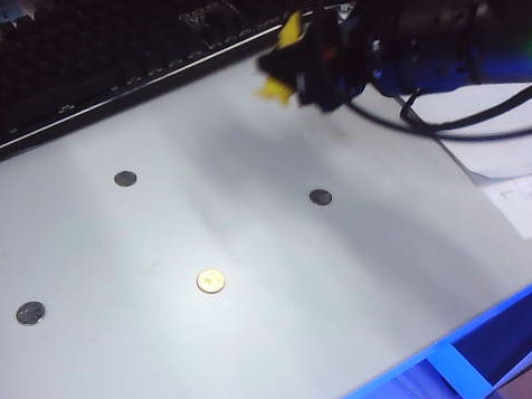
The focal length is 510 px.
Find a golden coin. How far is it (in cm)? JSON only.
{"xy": [210, 281], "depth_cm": 36.5}
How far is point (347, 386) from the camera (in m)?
0.321
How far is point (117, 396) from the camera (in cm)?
31.2
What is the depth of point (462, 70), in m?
0.289
